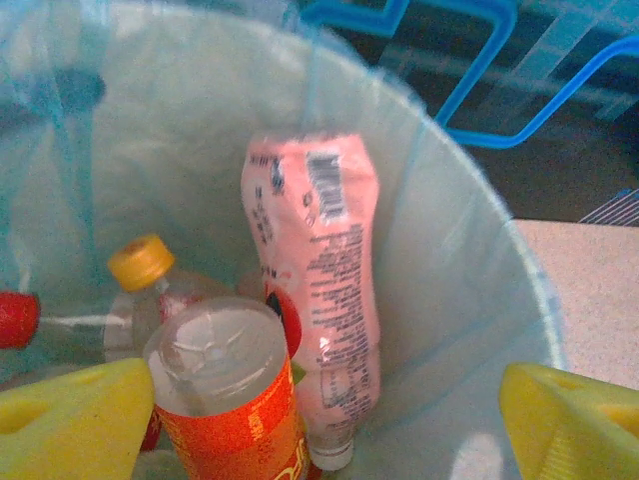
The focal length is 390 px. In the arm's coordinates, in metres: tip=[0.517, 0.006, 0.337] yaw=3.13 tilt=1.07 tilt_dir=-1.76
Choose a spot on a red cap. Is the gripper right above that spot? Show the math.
Red cap: at (18, 307)
Spot straight below the gripper: (270, 421)
Error right in the image ≈ -0.127 m
Error up in the image ≈ 0.057 m
Image right, in the arm's axes = (cos(yaw), sin(yaw)) = (cos(3.13), sin(3.13)) = (-1.000, 0.012)
Image up, in the arm's axes = (-sin(yaw), cos(yaw)) = (-0.012, -1.000)
Move = error right · image right + error up · image up = -0.127 · (-1.000, 0.012) + 0.057 · (-0.012, -1.000) = (0.126, -0.059) m
New position = tip + move = (0.517, 0.006) + (0.126, -0.059) = (0.643, -0.053) m
Length of the move = √(0.126² + (-0.059)²) = 0.139 m
Lined up (within 0.02 m)? 0.139 ≥ 0.02, so no
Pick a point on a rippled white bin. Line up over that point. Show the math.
Rippled white bin: at (196, 80)
Spot straight below the gripper: (270, 421)
Error right in the image ≈ -0.056 m
Error up in the image ≈ 0.155 m
Image right, in the arm's axes = (cos(yaw), sin(yaw)) = (cos(3.13), sin(3.13)) = (-1.000, 0.012)
Image up, in the arm's axes = (-sin(yaw), cos(yaw)) = (-0.012, -1.000)
Move = error right · image right + error up · image up = -0.056 · (-1.000, 0.012) + 0.155 · (-0.012, -1.000) = (0.054, -0.156) m
New position = tip + move = (0.517, 0.006) + (0.054, -0.156) = (0.571, -0.150) m
Length of the move = √(0.054² + (-0.156)²) = 0.165 m
Lined up before the move (within 0.02 m)? 0.165 ≥ 0.02, so no
